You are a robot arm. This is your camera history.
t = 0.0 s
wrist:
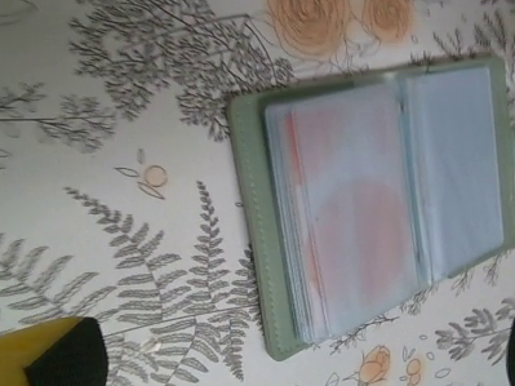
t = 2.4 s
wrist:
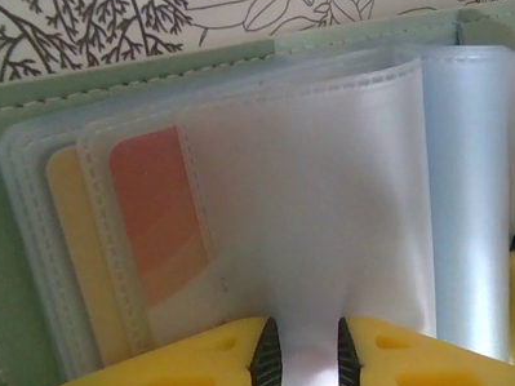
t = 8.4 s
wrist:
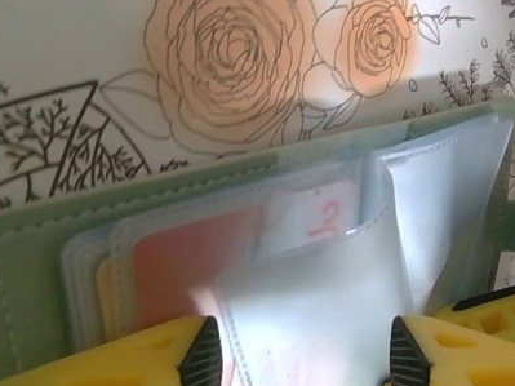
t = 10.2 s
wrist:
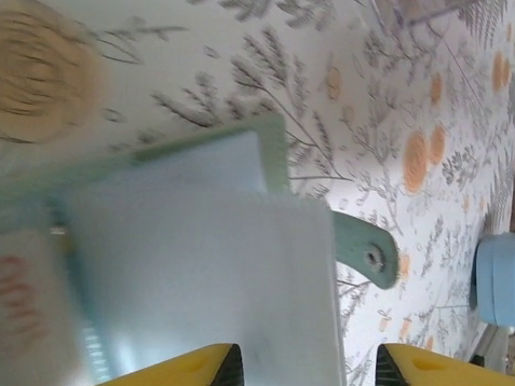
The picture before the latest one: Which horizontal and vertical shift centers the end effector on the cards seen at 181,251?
left by 2.4cm, up by 1.2cm

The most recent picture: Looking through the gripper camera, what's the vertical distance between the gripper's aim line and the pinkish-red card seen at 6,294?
up by 1.8cm

